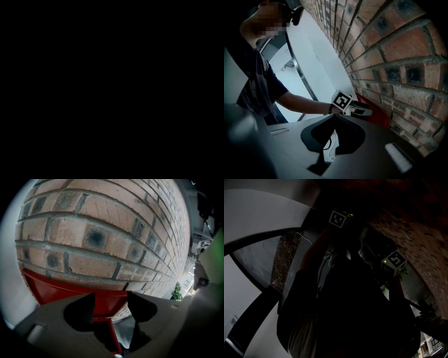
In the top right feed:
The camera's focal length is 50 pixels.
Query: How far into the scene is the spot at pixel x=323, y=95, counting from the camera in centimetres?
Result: 74.4cm
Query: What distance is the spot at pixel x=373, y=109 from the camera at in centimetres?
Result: 25.6cm
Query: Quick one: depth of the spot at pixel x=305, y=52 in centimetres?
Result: 61.5cm
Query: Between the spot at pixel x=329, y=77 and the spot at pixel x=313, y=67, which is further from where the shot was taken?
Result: the spot at pixel x=313, y=67
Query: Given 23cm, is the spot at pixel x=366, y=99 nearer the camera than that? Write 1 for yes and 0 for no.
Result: 0
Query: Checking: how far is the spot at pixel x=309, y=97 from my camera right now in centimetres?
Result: 384.4cm
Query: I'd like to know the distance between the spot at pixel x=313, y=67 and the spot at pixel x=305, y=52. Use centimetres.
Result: 26.4cm
